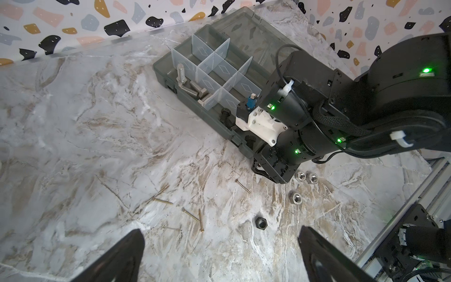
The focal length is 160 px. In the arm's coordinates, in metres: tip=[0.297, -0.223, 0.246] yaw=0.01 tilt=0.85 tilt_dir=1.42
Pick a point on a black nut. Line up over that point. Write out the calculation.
Black nut: at (261, 222)
Where the gripper would land: (200, 221)
Gap right in the image ~ 0.126 m
Gap up in the image ~ -0.004 m
Image right, in the arm's axes = (cos(yaw), sin(yaw)) = (cos(0.01), sin(0.01)) = (1.000, 0.010)
Image up, in the arm's axes = (-sin(yaw), cos(yaw)) = (-0.010, 1.000)
Move = gap right * image right + gap up * image up = 0.126 * (1.000, 0.010) + (-0.004) * (-0.010, 1.000) = (0.126, -0.003) m
Target = tip + move = (0.297, -0.223) + (0.126, -0.003) = (0.423, -0.226) m
Length of the move = sqrt(0.126**2 + (-0.003)**2) = 0.126 m
Lined up before moving (within 0.02 m)? 0.126 >= 0.02, so no
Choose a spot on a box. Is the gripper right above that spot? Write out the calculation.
Box: at (161, 73)
Where the gripper would land: (200, 221)
Gap right in the image ~ -0.099 m
Gap up in the image ~ 0.284 m
Image right, in the arm's axes = (cos(yaw), sin(yaw)) = (cos(0.01), sin(0.01)) = (1.000, 0.010)
Image up, in the arm's axes = (-sin(yaw), cos(yaw)) = (-0.010, 1.000)
Move = gap right * image right + gap up * image up = -0.099 * (1.000, 0.010) + 0.284 * (-0.010, 1.000) = (-0.102, 0.283) m
Target = tip + move = (0.297, -0.223) + (-0.102, 0.283) = (0.195, 0.060) m
Length of the move = sqrt((-0.102)**2 + 0.283**2) = 0.301 m
Lined up (within 0.02 m)? 0.301 >= 0.02, so no
